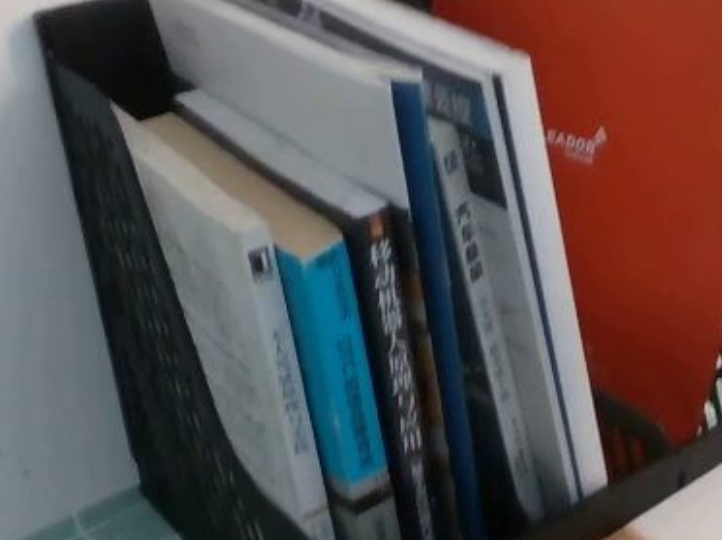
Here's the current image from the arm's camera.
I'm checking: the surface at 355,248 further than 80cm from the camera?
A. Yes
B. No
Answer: B.
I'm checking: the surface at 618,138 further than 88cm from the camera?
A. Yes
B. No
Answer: B.
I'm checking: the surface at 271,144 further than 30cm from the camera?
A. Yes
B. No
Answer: A.
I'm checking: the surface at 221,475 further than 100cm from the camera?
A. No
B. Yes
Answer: A.
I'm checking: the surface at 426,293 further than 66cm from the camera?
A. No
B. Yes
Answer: A.
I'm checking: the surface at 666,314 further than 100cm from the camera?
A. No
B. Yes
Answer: A.
